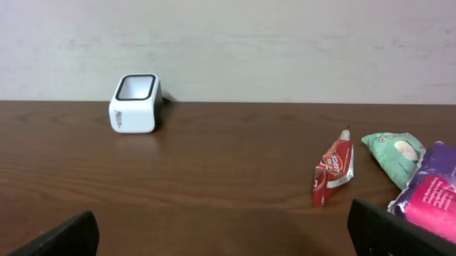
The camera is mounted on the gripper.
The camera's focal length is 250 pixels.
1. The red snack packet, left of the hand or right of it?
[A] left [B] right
[B] right
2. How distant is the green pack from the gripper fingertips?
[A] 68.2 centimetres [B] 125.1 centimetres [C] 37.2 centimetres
[C] 37.2 centimetres
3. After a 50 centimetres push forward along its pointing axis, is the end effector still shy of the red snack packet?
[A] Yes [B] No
[B] No
